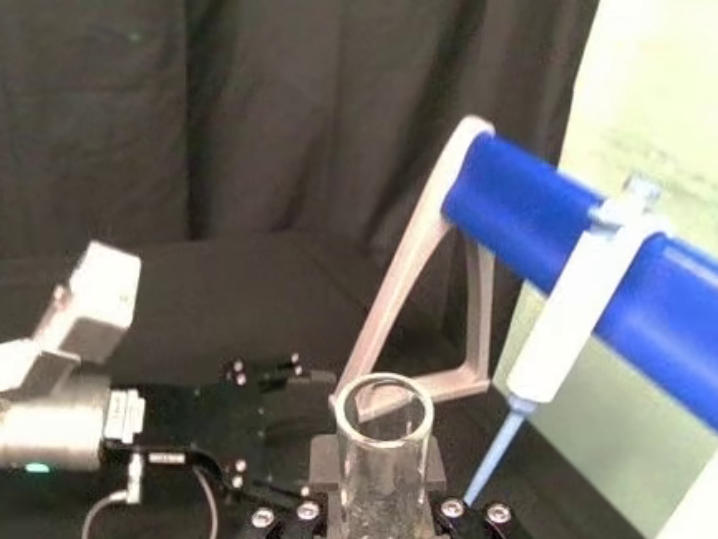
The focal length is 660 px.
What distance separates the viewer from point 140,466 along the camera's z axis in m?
0.384

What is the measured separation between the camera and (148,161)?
735 millimetres

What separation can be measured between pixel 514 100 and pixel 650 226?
0.501 metres

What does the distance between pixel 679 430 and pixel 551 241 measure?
530 millimetres

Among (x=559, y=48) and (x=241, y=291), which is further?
(x=559, y=48)

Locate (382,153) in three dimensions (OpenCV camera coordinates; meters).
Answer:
(0.030, -0.152, 0.854)

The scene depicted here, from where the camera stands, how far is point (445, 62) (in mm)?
812

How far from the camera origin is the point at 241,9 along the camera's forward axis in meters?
0.705

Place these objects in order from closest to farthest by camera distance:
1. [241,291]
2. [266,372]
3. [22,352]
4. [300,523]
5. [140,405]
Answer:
[300,523], [22,352], [140,405], [266,372], [241,291]

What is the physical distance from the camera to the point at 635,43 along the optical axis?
799mm

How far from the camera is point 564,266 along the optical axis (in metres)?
0.410

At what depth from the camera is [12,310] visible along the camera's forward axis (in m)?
0.654

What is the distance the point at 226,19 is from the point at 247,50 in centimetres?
4.3

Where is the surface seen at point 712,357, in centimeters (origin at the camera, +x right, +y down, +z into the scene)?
(17.5, 4.3, 33.3)

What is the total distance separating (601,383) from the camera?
0.921m

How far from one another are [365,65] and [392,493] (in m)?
0.705

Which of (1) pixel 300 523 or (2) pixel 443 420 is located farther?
(2) pixel 443 420

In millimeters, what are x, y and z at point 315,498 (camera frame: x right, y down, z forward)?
(-10, 54, 156)

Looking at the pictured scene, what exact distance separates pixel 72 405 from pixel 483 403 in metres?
0.397

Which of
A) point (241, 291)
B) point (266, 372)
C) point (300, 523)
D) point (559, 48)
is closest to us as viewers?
point (300, 523)

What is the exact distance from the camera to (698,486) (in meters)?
0.327

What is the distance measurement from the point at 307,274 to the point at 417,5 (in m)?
0.345
